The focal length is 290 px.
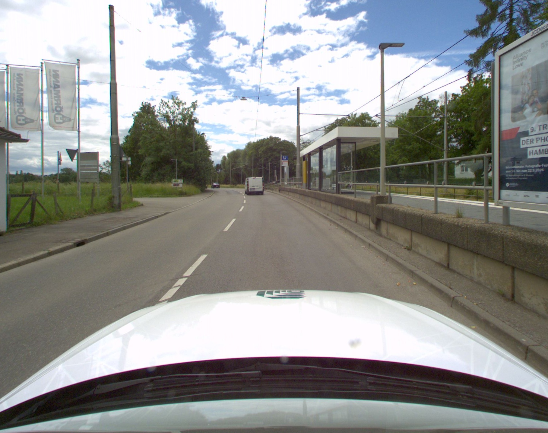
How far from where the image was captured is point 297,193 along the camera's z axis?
76.8 ft

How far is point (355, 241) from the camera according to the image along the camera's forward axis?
7.37 m

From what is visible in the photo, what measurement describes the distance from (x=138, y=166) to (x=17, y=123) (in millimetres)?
34066

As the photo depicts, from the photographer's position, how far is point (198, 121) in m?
37.2

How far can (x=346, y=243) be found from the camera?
23.2 ft

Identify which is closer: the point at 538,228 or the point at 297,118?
the point at 538,228

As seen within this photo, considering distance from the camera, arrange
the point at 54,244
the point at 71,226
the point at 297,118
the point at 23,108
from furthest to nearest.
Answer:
the point at 297,118 > the point at 23,108 > the point at 71,226 > the point at 54,244

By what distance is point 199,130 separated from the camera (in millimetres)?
48033

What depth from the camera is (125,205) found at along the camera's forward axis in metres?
15.7

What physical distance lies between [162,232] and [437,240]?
25.5 feet

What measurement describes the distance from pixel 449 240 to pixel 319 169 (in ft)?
38.4

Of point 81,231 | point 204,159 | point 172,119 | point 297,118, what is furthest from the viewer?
point 204,159

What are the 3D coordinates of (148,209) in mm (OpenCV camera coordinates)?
(-6760, -428, 15841)

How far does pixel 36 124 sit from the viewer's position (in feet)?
47.1

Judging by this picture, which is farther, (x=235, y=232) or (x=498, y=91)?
(x=235, y=232)

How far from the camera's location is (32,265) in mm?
6132

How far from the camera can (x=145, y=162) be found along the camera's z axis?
41.7m

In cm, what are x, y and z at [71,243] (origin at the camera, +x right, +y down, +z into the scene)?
(-516, 65, 764)

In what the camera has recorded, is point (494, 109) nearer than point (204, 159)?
Yes

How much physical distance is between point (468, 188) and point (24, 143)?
1112 cm

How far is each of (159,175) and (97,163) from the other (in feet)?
78.1

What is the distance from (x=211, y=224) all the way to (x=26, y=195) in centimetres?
570

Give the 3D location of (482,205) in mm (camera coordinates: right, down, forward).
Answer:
(2755, -154, 3849)
